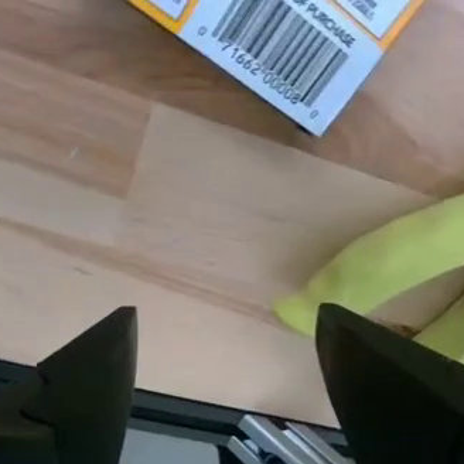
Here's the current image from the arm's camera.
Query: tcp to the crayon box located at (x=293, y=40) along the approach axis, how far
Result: In the pointing direction, the distance still to close between the jaws and the crayon box located at (x=293, y=40) is 0.016m.
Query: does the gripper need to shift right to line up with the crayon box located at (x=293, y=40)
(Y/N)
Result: Y
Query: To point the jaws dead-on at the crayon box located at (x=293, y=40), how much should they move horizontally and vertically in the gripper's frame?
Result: In the gripper's own frame, pointing the fingers straight at the crayon box located at (x=293, y=40) calls for a shift of 0.011m right and 0.065m up.
